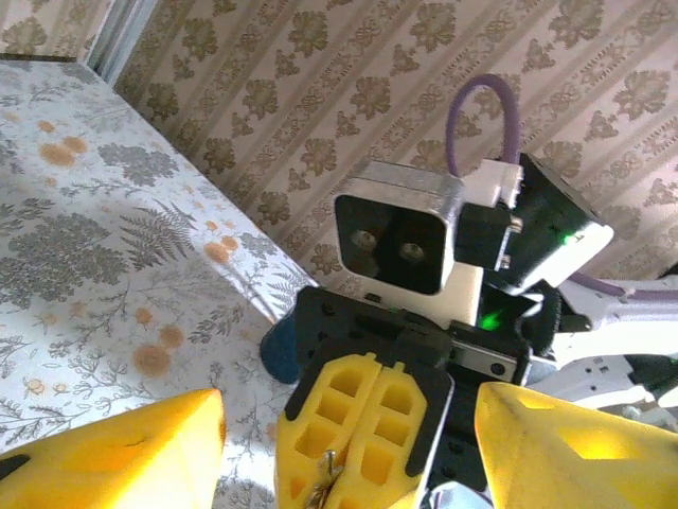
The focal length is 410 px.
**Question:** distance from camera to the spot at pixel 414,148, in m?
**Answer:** Roughly 0.683 metres

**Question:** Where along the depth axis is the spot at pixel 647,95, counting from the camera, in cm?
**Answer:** Roughly 57.8 centimetres

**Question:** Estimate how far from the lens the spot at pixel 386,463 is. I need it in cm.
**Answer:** Roughly 13.0 centimetres

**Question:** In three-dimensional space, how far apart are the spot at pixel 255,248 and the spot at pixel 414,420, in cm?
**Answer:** Roughly 59.0 centimetres

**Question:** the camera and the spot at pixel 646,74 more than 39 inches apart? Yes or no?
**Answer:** No

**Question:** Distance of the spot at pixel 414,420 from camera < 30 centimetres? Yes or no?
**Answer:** Yes

